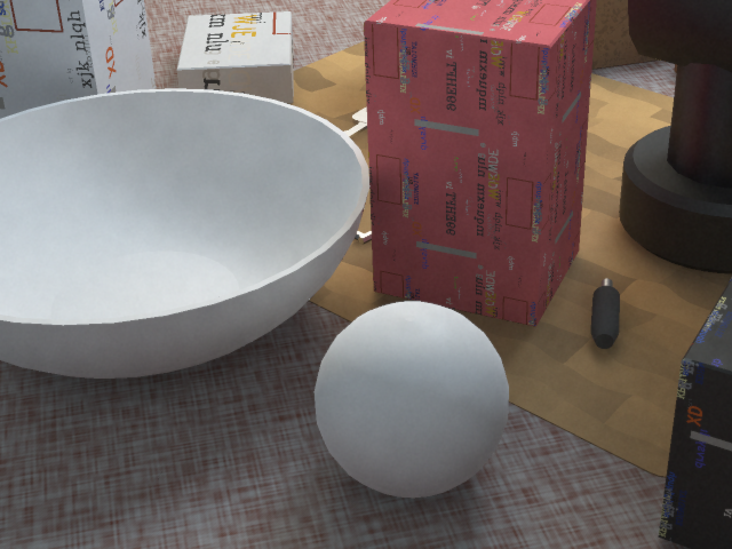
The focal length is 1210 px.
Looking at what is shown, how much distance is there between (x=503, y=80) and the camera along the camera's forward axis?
1.479 ft

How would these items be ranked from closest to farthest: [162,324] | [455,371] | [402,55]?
[455,371] → [162,324] → [402,55]

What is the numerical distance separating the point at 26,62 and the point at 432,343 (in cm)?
29.5

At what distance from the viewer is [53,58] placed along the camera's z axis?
579 mm

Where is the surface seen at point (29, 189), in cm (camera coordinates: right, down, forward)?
(-15.4, -3.9, 56.0)

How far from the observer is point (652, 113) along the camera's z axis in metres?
0.68

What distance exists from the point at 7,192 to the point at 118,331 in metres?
0.17

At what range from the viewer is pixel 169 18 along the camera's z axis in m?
0.83

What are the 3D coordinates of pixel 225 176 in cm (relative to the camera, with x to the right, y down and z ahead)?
(-6.6, -4.6, 57.4)

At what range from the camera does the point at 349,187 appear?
0.52 metres

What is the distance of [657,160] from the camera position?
1.809ft

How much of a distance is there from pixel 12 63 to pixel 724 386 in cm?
38.3

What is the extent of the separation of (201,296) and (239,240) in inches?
1.70

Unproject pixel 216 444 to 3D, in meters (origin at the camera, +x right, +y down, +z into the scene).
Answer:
(-0.055, 0.063, 0.449)

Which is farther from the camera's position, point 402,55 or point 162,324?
point 402,55

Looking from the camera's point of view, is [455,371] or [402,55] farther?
[402,55]

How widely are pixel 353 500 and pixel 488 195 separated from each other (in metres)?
0.14

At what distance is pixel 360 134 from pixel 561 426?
0.27 meters

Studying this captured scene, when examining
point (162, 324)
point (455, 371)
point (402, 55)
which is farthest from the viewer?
point (402, 55)

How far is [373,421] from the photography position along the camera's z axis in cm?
38.3

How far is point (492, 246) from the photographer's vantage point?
0.49 meters

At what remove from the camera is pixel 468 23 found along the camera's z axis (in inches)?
18.01
